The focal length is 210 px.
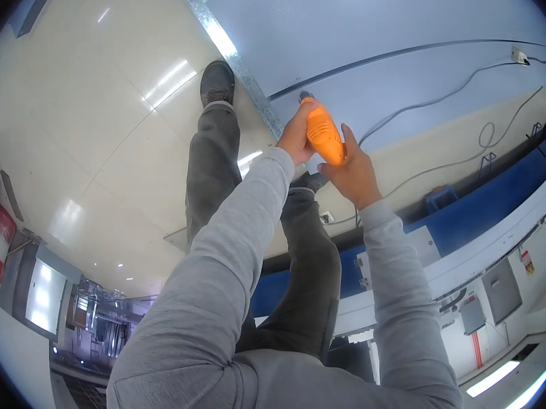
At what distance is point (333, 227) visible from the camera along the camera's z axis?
1214mm

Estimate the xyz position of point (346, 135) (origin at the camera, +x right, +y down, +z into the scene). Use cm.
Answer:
(14.7, -13.7, 38.6)

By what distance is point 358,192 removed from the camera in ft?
1.173

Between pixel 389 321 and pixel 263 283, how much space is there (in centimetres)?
115.5

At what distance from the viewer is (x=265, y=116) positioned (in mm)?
685

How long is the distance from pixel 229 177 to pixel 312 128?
0.227m

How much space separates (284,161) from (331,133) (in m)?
0.106

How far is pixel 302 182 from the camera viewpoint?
2.999ft

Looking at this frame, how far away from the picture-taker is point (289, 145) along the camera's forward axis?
1.302ft

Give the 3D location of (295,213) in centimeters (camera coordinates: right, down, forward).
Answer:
(9.1, 3.8, 83.9)

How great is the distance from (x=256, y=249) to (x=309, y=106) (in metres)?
0.291

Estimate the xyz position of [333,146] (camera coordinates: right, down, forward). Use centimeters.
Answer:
(11.1, -10.7, 36.9)

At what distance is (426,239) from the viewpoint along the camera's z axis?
3.153ft

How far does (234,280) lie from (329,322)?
38.1 centimetres

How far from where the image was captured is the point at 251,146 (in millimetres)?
800

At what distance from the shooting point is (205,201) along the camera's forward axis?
0.415 m

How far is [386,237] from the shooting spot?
31.7 cm
